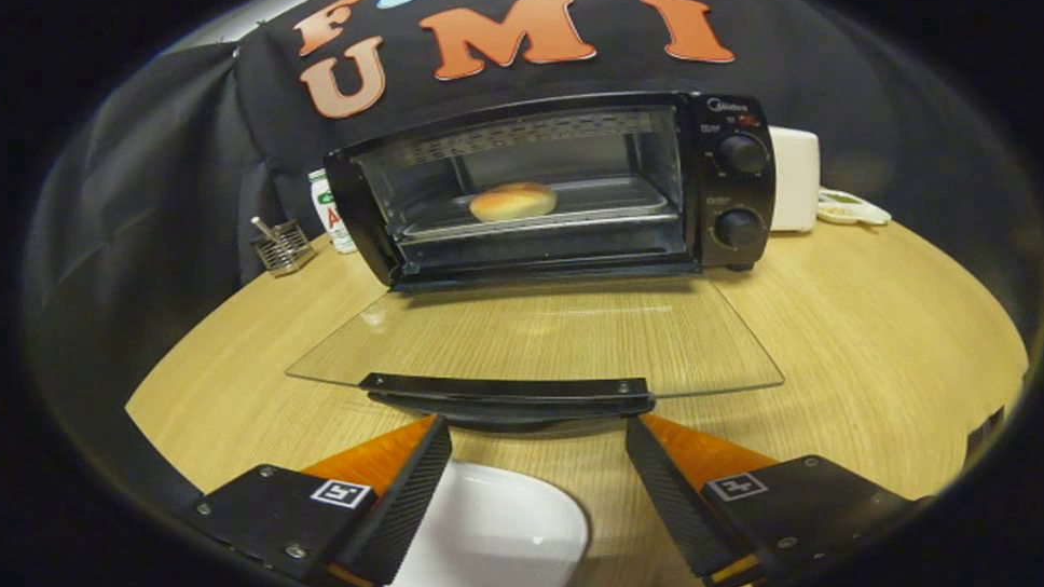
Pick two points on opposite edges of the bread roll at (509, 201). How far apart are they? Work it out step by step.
Physical size: about 8.3 cm
Edge pixels: (468, 207), (556, 196)
Apparent size = sqrt((556 - 468)^2 + (207 - 196)^2) = 89 px
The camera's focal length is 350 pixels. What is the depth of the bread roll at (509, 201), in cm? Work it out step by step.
Depth = focal length * physical size / apparent size = 350 * 8.3 / 89 = 32.6 cm
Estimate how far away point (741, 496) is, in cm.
6.6
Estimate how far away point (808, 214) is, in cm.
30.3
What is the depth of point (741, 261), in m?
0.256
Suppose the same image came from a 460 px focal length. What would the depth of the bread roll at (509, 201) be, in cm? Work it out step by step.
Depth = focal length * physical size / apparent size = 460 * 8.3 / 89 = 42.9 cm
